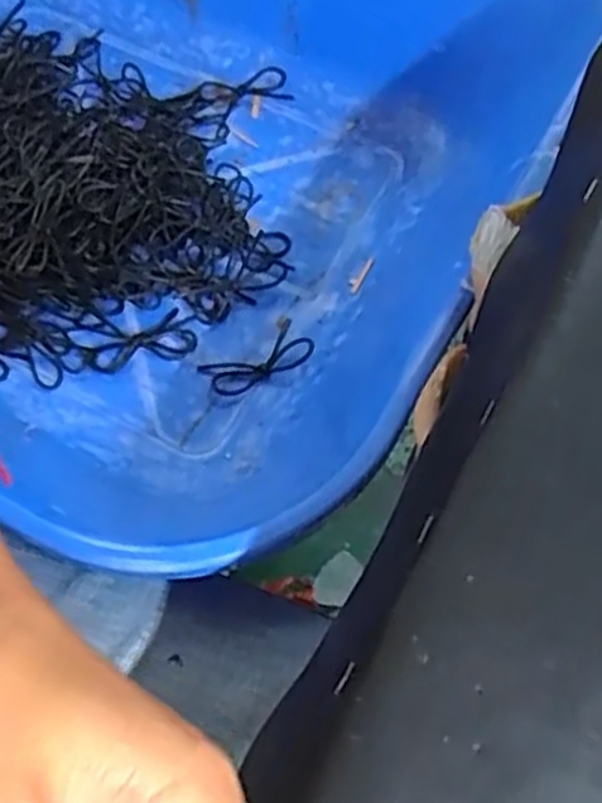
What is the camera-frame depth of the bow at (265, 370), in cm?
59.5
